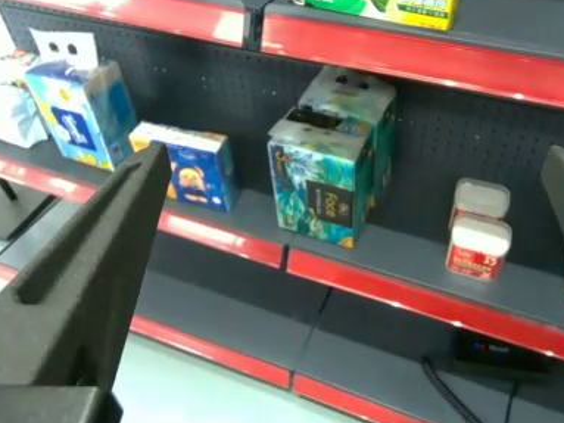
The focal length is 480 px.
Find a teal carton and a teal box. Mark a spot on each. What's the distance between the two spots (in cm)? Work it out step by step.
Teal carton: pixel (348, 95), depth ≈ 73.7 cm
Teal box: pixel (80, 95), depth ≈ 76.4 cm
Difference in the image plane ≈ 42.6 cm
Depth difference = 76.4 - 73.7 = 2.7 cm
Straight-line distance = sqrt(difference in the image plane^2 + depth difference^2) = sqrt(42.6^2 + 2.7^2) = 42.7 cm
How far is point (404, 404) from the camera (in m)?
0.906
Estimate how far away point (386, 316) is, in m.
1.046
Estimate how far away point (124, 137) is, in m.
0.857
